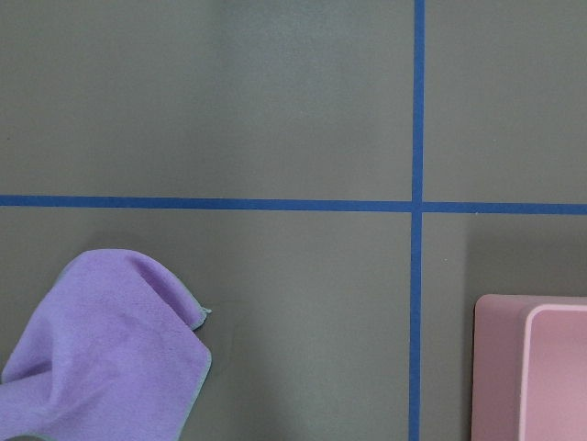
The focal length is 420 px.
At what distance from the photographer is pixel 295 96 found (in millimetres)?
397

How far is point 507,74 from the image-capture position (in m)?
0.401

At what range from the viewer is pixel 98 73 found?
15.49 inches

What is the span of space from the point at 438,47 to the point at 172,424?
1.401 feet

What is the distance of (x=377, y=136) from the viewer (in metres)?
0.398

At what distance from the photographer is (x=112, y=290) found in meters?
0.349

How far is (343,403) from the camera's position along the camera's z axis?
0.394m

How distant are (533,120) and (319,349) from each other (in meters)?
0.295

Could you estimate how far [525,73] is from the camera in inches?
15.80

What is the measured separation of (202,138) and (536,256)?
1.090ft

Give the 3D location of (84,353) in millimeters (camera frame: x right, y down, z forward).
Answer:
(-169, 108, 341)

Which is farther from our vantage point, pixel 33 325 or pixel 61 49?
pixel 61 49

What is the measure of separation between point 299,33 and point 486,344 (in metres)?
0.326

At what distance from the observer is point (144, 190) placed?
1.290 feet

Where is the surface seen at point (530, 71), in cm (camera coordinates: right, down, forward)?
(22.4, -14.0, 40.2)

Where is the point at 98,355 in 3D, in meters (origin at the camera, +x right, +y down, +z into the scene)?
(-0.164, 0.113, 0.354)

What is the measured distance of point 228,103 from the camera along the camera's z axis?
39.6 cm

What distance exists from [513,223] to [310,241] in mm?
192

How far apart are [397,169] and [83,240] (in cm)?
29.9

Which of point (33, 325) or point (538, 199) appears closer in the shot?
point (33, 325)
